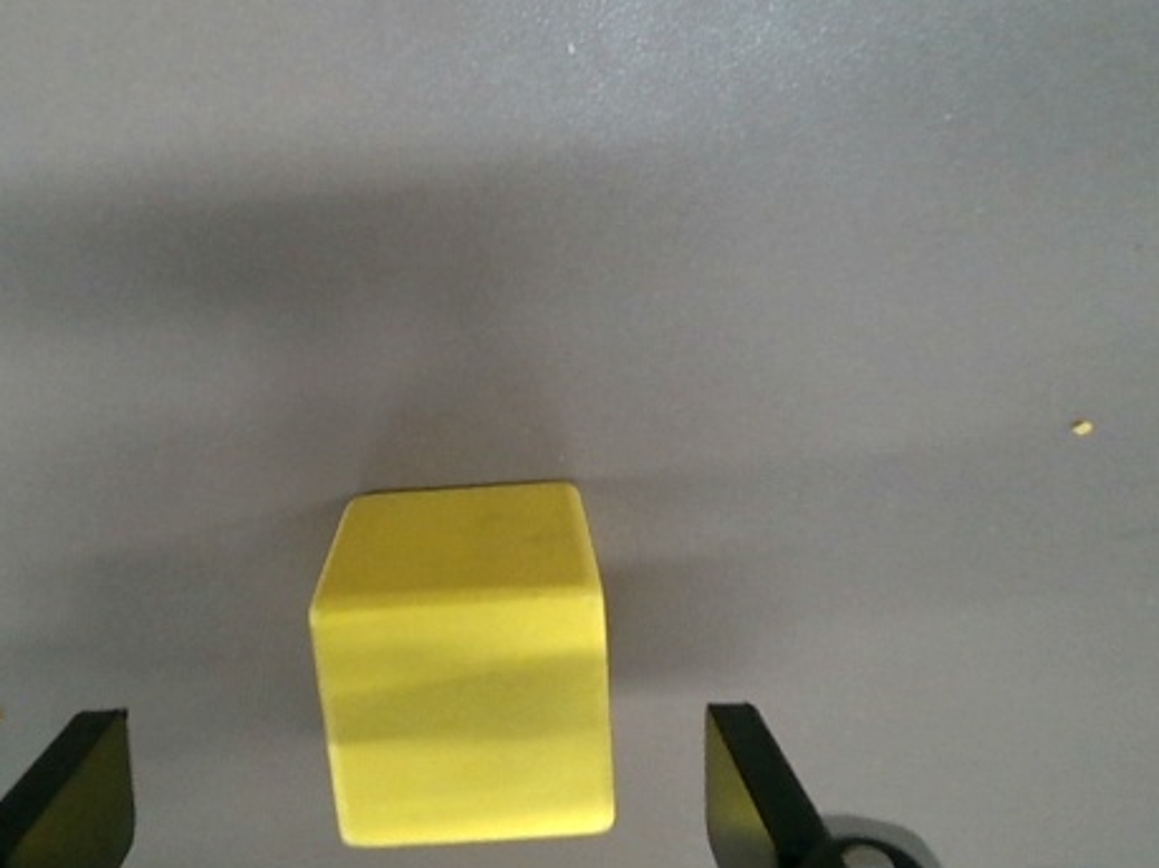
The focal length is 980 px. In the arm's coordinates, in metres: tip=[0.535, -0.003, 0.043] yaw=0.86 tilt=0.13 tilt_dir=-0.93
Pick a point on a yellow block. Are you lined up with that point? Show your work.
Yellow block: pixel (458, 616)
Where the gripper would land: (422, 701)
Gap right in the picture ≈ 0.007 m
Gap up in the picture ≈ 0.017 m
Picture right, in the arm's axes = (cos(yaw), sin(yaw)) = (cos(0.86), sin(0.86)) = (0.652, 0.758)
Picture up, in the arm's axes = (-sin(yaw), cos(yaw)) = (-0.758, 0.652)
Move = gap right * picture right + gap up * picture up = 0.007 * (0.652, 0.758) + 0.017 * (-0.758, 0.652) = (-0.008, 0.016) m
Goal = tip + move = (0.535, -0.003) + (-0.008, 0.016) = (0.527, 0.013) m
Length of the move = sqrt((-0.008)^2 + 0.016^2) = 0.018 m
Lined up (within 0.02 m)? 0.018 < 0.02, so yes
